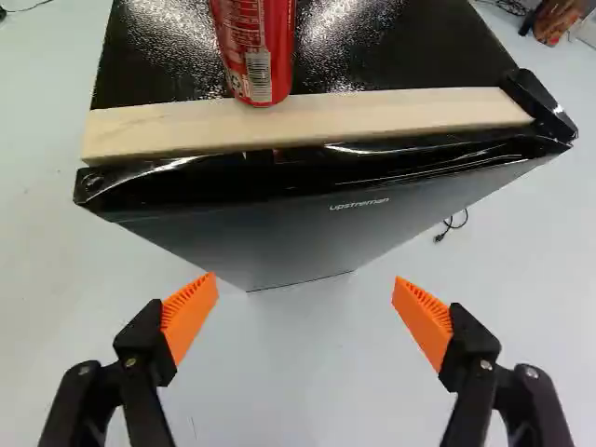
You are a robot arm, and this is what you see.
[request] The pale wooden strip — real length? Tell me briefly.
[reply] Probably 0.426 meters.
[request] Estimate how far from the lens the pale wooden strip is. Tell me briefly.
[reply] Close to 0.213 meters.
